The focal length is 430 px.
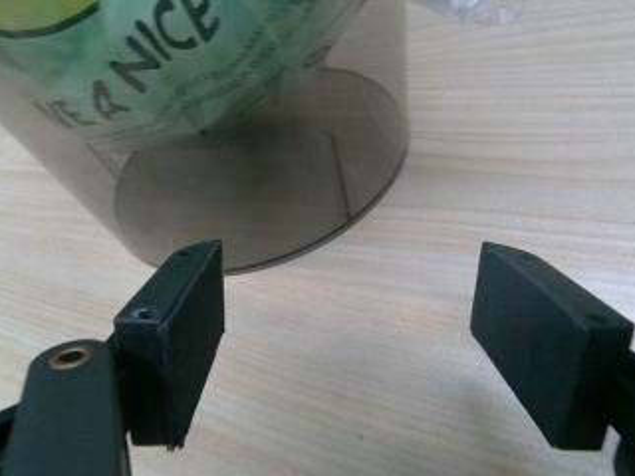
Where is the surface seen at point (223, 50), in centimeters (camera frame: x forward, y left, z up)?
(10.1, 2.2, 4.4)

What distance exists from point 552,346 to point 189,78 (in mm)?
96

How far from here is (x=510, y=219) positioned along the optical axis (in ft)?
0.482

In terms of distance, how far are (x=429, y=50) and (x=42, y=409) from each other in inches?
9.13

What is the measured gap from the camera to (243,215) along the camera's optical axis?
0.139 metres

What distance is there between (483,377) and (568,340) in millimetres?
53

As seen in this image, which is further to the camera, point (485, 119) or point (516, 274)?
point (485, 119)

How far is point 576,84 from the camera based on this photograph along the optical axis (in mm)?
185

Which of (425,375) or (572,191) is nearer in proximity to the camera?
(425,375)

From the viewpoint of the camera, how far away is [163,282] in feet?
0.255

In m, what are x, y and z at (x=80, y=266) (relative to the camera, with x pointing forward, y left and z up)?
(0.180, 0.101, -0.012)

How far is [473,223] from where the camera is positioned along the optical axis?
14.9cm

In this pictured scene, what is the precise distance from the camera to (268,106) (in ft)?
0.380

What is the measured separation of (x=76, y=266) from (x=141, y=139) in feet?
0.313

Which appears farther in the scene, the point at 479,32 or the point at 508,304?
the point at 479,32

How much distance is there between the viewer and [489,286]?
0.309 ft

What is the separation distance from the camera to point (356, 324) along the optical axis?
0.136 meters
